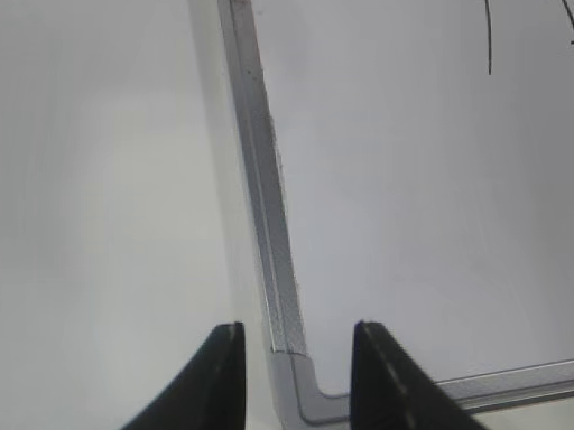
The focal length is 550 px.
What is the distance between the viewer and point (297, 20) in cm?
30.4

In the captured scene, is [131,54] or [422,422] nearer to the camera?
[422,422]

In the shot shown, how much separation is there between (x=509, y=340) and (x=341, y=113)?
153 millimetres

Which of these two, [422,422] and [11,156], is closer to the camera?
[422,422]

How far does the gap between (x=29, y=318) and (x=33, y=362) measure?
23 millimetres

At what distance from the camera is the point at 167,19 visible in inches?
11.87

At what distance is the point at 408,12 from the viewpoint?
30.7 cm

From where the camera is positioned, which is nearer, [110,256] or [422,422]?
[422,422]

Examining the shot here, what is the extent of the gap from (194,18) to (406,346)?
211 mm

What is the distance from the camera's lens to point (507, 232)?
11.88 inches

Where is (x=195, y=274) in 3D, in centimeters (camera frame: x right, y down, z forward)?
(-4.9, 3.2, 29.4)

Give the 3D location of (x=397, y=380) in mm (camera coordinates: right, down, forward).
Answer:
(18, 27, 91)

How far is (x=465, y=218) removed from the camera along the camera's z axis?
0.30 m

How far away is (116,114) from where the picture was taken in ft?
0.98

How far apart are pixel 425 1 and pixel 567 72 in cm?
8.8

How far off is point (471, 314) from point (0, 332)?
248 mm

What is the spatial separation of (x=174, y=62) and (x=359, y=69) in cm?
10.1

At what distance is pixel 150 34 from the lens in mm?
301

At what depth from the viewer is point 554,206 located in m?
0.30

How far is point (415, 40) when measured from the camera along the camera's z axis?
1.006 feet

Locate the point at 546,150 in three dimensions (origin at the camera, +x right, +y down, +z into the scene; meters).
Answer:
(0.143, -0.035, 0.306)
